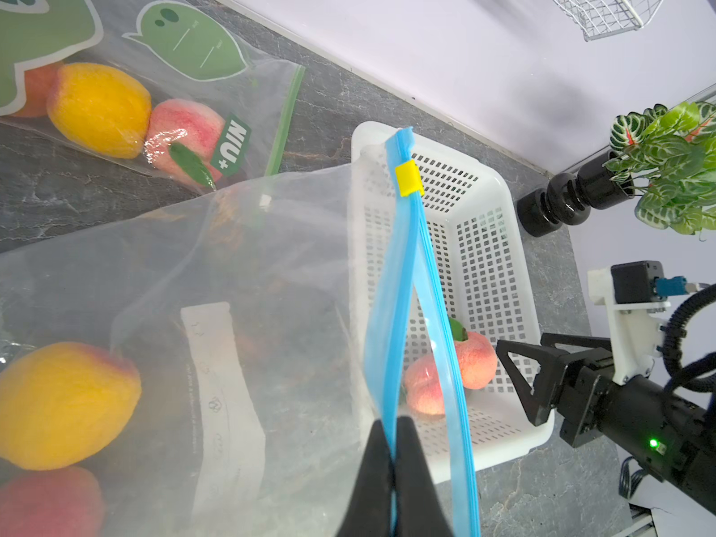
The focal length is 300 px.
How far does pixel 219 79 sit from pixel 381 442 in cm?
39.3

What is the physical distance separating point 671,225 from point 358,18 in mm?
572

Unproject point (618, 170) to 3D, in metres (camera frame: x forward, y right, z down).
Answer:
(0.433, 0.406, -0.144)

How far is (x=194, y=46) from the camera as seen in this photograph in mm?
342

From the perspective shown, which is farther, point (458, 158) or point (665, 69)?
point (665, 69)

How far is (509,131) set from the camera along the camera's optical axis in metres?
0.656

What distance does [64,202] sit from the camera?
0.294m

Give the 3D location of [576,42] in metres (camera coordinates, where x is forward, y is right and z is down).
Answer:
(0.480, 0.376, -0.364)

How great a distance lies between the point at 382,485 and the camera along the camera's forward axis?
69 millimetres

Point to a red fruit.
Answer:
(30, 506)

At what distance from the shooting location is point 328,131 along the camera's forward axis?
451mm

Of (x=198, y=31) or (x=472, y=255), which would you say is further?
(x=472, y=255)

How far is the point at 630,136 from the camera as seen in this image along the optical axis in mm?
411

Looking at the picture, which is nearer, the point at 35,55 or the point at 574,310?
the point at 35,55

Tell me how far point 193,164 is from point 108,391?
0.186 meters

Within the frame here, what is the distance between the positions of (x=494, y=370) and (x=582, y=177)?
1.298 feet

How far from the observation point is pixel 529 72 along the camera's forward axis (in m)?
0.532

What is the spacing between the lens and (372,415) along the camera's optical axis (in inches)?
10.75

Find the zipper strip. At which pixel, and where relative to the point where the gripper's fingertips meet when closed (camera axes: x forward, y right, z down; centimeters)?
(397,303), offset (0.1, 0.4, -3.9)

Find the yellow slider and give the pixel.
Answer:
[408,180]

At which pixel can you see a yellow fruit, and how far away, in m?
(53,403), 0.207 m
